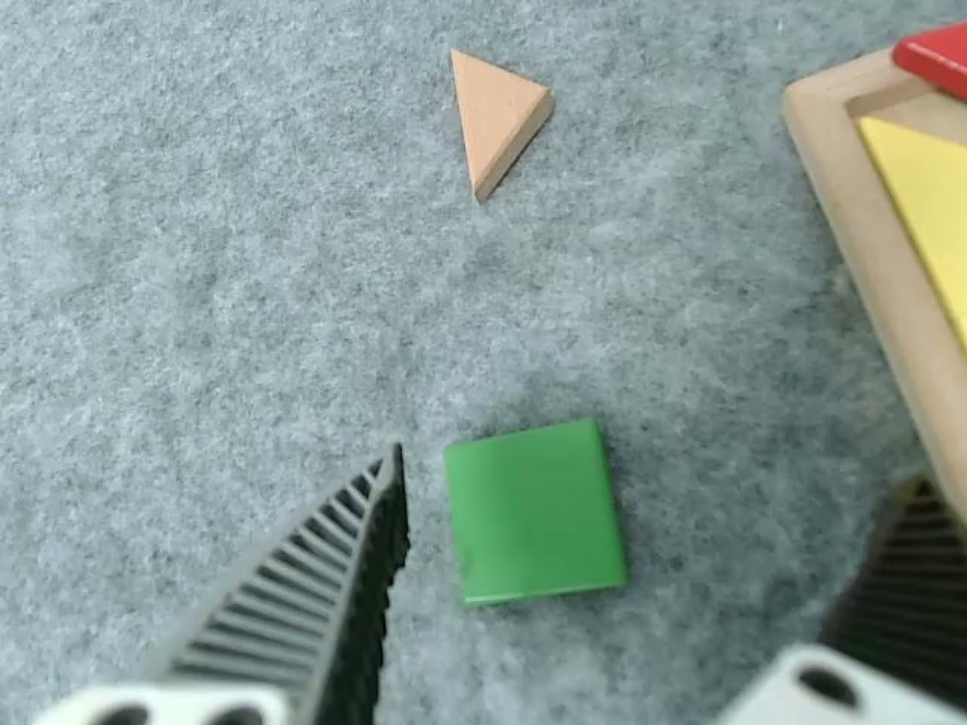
Operator: Planning a pinch grasp: is the green square narrower than the 8.7 cm finger gap? Return a boolean.
Robot: True
Operator: Please report the distance between the lens and the green square. (in cm) Use a full sentence.
Robot: Looking through the camera, the green square is about 14.5 cm away.
